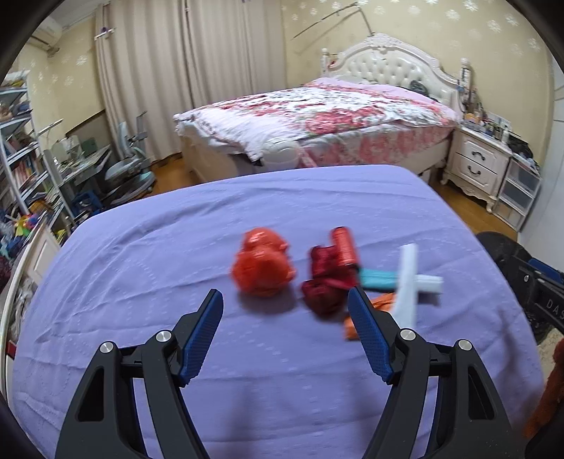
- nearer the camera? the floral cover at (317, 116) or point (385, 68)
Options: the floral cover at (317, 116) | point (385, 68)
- the floral cover at (317, 116)
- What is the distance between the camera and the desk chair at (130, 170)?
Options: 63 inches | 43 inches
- 63 inches
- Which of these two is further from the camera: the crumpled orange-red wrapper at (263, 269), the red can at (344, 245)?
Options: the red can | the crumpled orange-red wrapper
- the red can
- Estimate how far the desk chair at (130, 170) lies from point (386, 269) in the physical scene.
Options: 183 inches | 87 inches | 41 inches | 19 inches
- 87 inches
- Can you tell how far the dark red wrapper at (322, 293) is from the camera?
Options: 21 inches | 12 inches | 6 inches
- 6 inches
